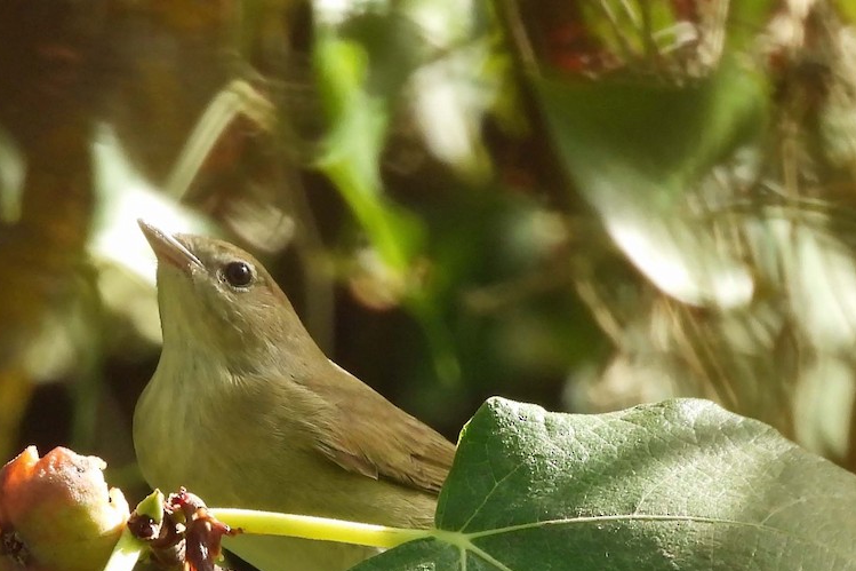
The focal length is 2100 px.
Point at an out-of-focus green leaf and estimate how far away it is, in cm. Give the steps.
Position in the image: (359, 147)
Endpoints: (327, 34), (398, 274)
Size in pixels = sqrt((398 - 327)**2 + (274 - 34)**2) = 250 px
Real size ~ 6.1 cm
Distance from the camera = focal length * real size / size in pixels = 2100 * 6.1 / 250 = 51.2 cm
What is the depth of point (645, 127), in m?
0.501
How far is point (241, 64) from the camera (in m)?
0.536
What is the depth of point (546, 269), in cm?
57.7
